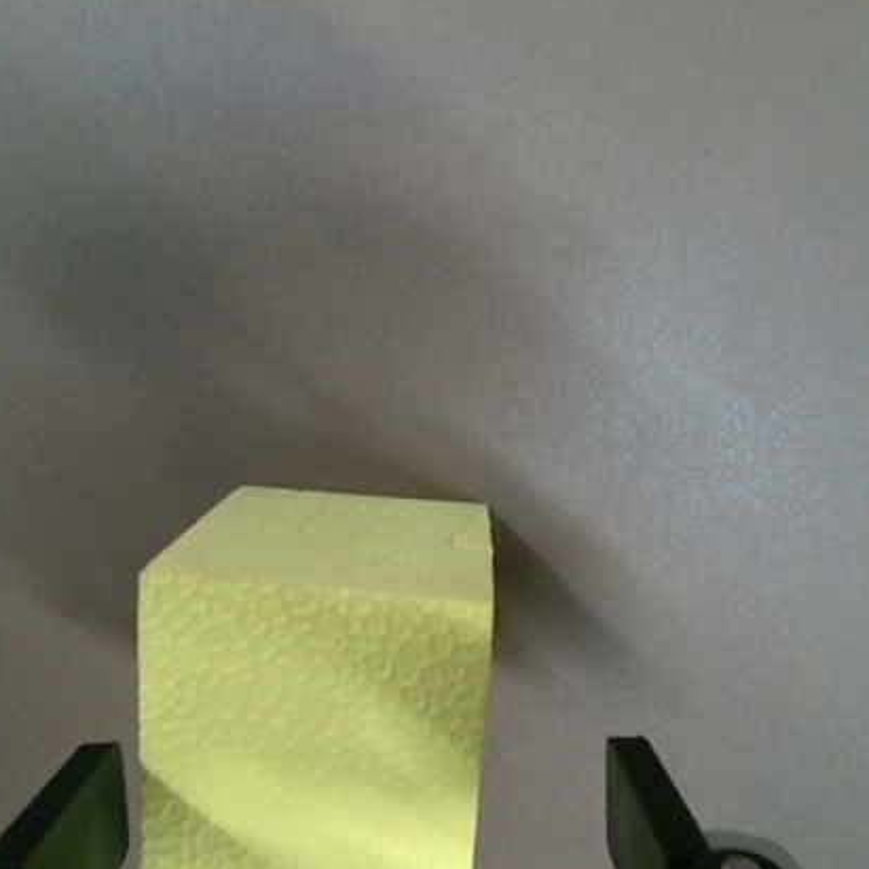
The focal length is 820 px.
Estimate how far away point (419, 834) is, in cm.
13.6
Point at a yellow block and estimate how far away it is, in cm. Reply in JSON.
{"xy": [316, 626], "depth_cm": 13.1}
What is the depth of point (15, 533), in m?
0.201
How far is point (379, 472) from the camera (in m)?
0.192
